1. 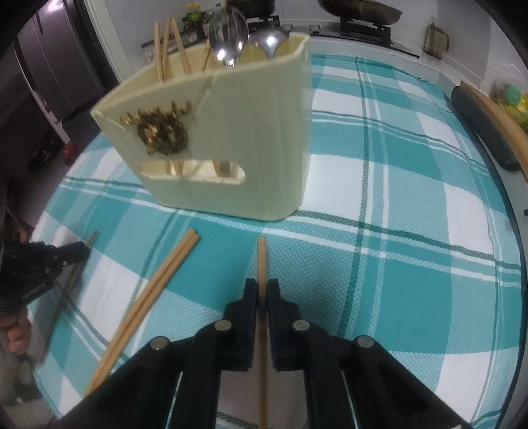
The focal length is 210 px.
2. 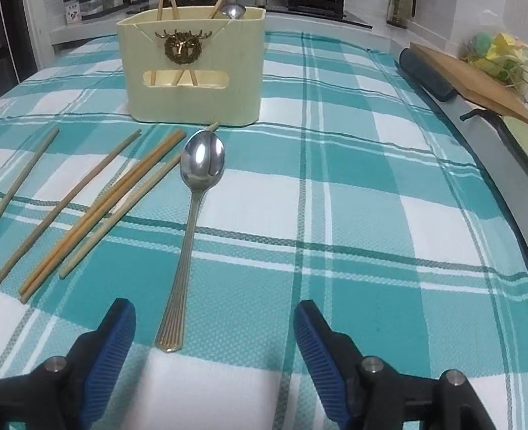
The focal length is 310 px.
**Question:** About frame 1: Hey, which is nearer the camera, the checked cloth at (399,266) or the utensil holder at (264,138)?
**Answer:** utensil holder

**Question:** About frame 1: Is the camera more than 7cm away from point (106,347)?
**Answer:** yes

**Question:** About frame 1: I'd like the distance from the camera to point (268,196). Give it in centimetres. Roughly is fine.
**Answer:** 14

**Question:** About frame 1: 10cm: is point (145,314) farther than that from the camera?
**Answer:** yes

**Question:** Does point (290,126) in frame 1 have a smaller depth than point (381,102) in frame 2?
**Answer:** yes

